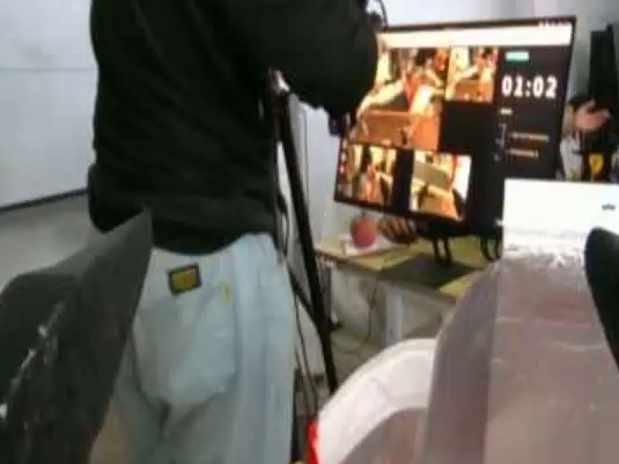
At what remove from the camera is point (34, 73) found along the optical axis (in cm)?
236.0

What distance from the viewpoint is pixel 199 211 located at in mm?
922

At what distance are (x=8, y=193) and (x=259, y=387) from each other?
1785 mm

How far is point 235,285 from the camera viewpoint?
0.960 metres

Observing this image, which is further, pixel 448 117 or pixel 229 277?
pixel 448 117

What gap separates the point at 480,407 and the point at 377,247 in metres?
1.360

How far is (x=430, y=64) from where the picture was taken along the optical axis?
1464 millimetres

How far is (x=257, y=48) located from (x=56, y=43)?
6.069 feet

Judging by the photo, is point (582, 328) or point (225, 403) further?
point (225, 403)

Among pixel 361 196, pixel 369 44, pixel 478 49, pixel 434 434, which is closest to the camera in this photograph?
pixel 434 434

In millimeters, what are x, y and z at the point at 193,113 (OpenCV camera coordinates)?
(-184, -141, 907)

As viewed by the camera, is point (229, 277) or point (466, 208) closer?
point (229, 277)

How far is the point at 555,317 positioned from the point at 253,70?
2.209ft

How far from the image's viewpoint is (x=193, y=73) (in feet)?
2.938

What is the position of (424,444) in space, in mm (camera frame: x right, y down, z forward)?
(64, 90, 313)

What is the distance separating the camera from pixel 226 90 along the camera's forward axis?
36.35 inches

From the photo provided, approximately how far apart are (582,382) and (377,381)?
0.169m

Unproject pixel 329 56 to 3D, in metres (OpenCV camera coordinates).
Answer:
(0.031, -0.201, 0.866)

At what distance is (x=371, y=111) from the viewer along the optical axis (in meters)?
1.650

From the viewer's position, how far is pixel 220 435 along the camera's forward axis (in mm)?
981

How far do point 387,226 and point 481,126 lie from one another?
51.0cm

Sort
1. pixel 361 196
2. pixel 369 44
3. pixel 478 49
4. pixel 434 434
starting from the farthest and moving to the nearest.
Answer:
pixel 361 196
pixel 478 49
pixel 369 44
pixel 434 434

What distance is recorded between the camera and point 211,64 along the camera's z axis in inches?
35.31
